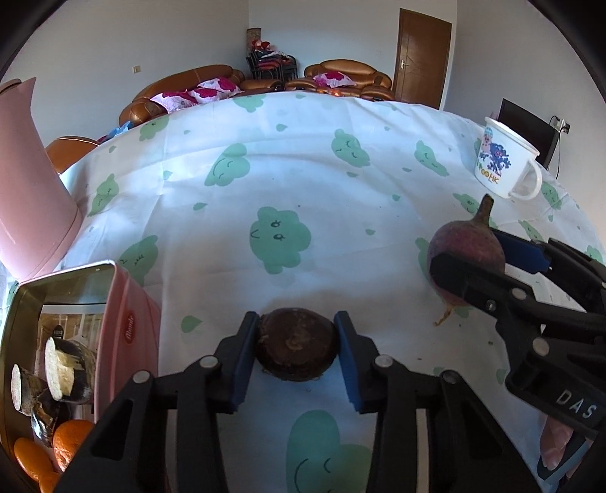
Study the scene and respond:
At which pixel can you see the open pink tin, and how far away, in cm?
(131, 330), 9.1 cm

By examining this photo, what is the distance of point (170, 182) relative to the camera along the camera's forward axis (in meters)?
0.224

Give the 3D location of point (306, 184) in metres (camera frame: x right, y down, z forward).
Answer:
(0.010, -0.070, 0.209)

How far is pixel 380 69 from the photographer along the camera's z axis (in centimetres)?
263.9

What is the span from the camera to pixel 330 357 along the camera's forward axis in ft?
0.312

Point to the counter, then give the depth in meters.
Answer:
(303, 171), 0.222 meters

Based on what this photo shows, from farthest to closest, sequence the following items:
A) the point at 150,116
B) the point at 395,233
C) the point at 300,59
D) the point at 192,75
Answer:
the point at 300,59
the point at 192,75
the point at 150,116
the point at 395,233

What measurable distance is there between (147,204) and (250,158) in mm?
123

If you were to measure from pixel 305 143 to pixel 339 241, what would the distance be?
0.154m

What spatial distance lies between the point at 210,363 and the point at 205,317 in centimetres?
5.7

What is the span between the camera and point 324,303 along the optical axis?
133mm

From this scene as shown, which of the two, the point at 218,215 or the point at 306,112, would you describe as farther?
the point at 306,112

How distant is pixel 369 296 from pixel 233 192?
15.2 cm

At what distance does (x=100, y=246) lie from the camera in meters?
0.163

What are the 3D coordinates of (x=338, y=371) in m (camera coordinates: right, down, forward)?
(0.022, 0.057, 0.108)

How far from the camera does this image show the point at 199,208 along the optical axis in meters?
0.193

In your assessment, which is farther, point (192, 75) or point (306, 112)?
point (192, 75)

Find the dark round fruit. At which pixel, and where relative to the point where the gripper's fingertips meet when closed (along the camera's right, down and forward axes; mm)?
[297,349], offset (1, 3, -37)

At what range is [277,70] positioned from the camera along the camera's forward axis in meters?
2.719

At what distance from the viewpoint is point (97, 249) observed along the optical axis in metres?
0.161
